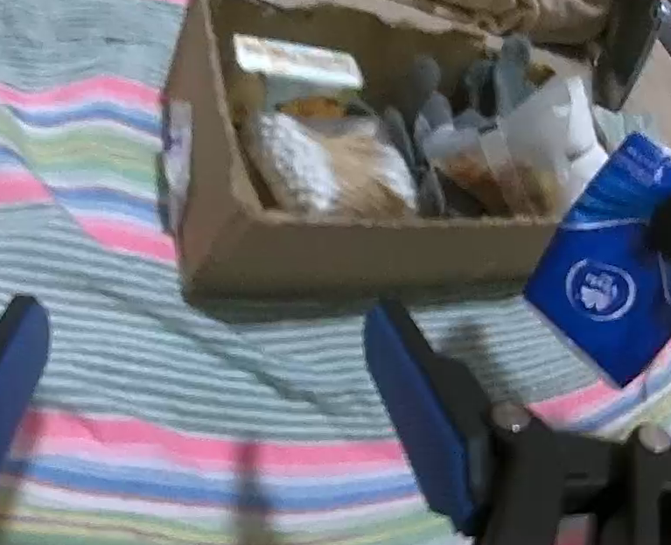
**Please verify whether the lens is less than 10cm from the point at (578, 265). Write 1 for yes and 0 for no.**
0

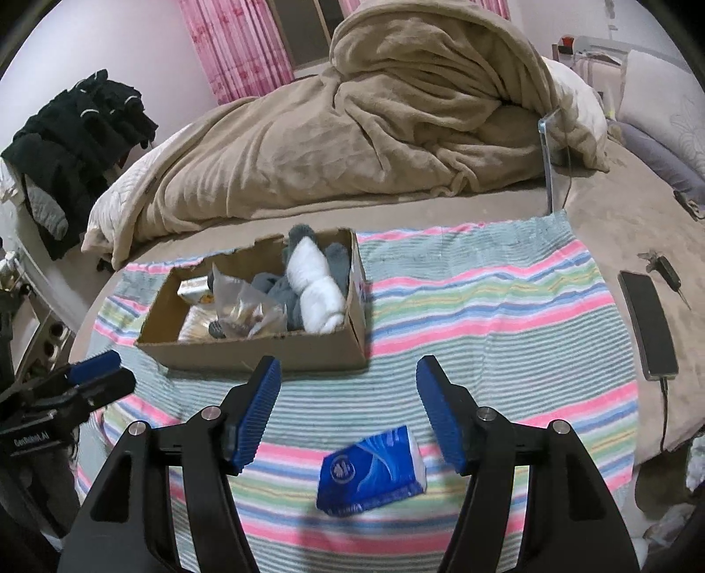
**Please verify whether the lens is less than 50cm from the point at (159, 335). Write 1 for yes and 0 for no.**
1

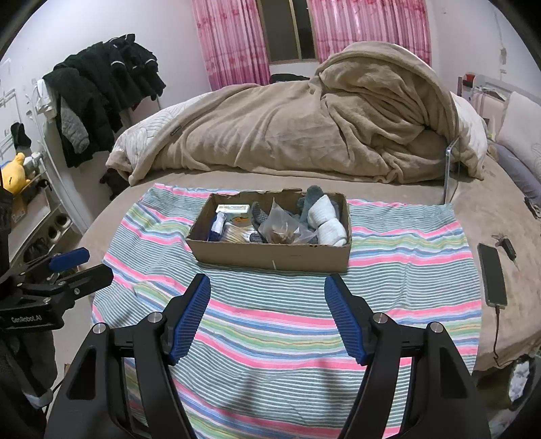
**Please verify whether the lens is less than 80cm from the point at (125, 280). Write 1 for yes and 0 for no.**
1

